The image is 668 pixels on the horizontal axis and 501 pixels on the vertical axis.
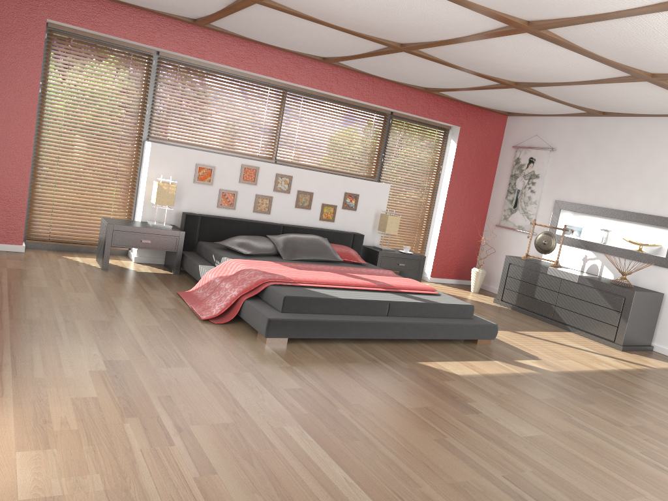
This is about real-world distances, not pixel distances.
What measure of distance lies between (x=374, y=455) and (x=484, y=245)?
595 cm

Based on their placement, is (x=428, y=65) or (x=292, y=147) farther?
(x=292, y=147)

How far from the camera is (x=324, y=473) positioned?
93.5 inches

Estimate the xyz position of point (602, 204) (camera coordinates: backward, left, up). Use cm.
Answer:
(-663, -307, 53)

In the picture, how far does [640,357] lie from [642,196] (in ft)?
5.86

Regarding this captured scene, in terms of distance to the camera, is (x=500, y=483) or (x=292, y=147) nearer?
(x=500, y=483)

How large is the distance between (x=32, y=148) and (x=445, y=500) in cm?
471

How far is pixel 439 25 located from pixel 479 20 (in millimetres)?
298

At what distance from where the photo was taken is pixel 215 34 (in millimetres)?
5821

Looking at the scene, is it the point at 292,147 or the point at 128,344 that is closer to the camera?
the point at 128,344

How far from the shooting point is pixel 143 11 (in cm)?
546

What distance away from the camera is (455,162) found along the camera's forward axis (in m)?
7.67

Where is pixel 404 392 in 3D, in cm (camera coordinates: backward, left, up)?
(-348, -43, -85)

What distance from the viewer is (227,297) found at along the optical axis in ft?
14.2

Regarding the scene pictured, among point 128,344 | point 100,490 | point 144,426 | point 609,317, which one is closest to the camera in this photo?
point 100,490

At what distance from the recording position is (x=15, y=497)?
1.88 meters

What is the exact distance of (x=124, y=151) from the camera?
580 centimetres

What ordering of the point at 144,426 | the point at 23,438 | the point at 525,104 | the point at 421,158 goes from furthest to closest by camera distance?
the point at 421,158, the point at 525,104, the point at 144,426, the point at 23,438

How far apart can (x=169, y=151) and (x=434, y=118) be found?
3.41 meters

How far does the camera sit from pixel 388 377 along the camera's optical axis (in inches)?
145

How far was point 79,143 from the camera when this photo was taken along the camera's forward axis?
222 inches

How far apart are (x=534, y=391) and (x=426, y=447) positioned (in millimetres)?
1476

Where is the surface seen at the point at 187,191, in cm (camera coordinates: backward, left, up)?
(-590, 149, 60)
